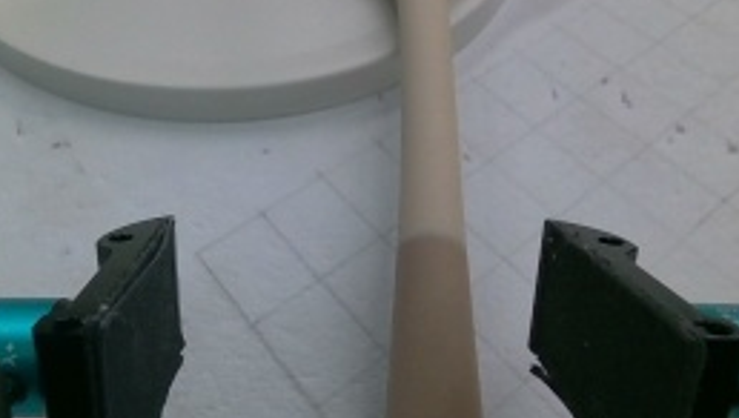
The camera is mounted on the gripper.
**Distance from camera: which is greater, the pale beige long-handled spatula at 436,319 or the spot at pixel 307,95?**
the spot at pixel 307,95

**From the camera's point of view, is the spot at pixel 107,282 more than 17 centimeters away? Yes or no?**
no

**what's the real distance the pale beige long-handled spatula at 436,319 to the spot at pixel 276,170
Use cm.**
about 8.0 centimeters

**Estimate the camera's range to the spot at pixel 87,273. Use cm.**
about 14.6 centimeters

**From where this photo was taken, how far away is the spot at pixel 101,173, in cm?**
about 16.4 centimeters

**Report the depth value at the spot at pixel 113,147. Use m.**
about 0.169 meters

